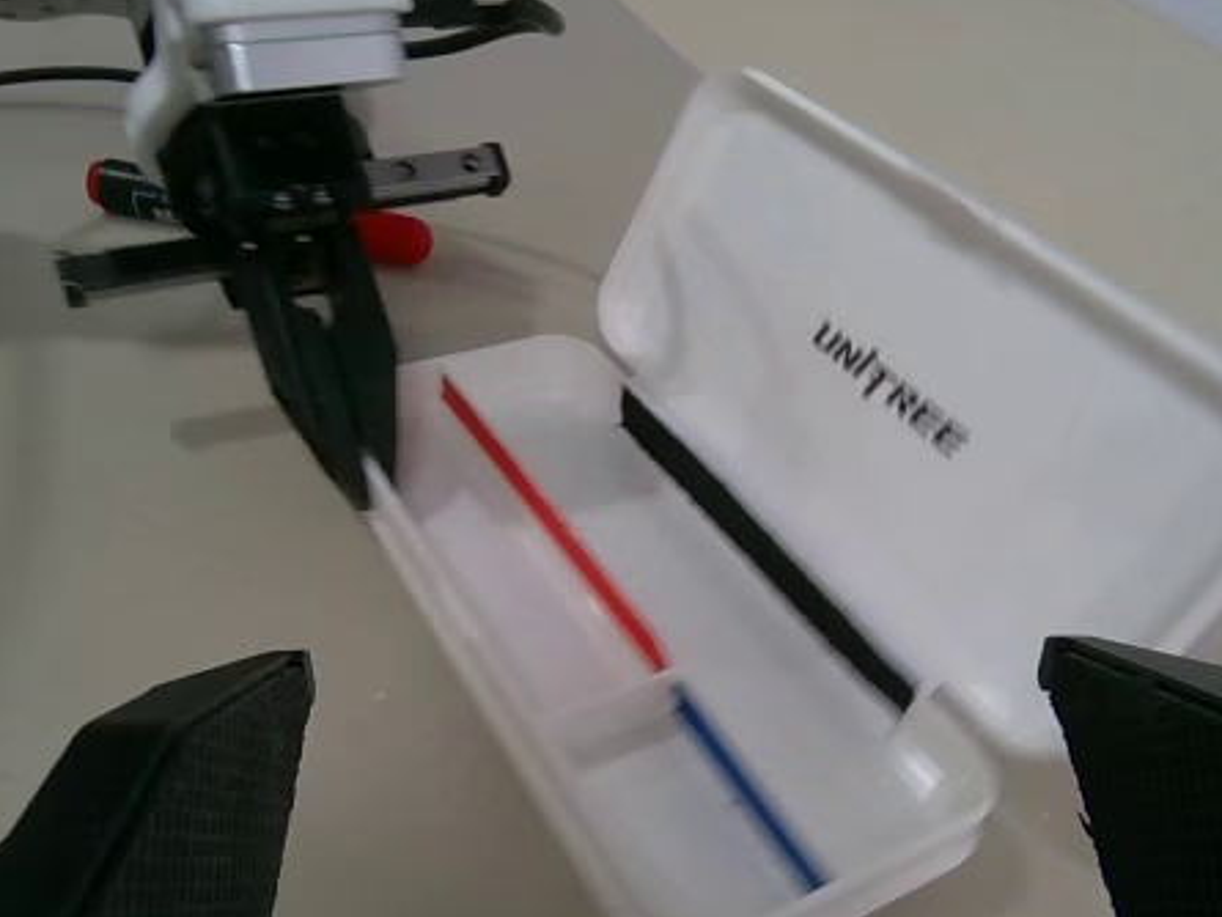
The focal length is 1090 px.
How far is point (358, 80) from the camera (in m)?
0.24
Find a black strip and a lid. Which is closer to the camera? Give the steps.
Black strip: pixel (679, 462), depth ≈ 32.0 cm
Lid: pixel (989, 448), depth ≈ 24.1 cm
Comparison: 24.1 < 32.0
Closer: lid
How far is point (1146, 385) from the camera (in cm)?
21.1
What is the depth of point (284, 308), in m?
0.28
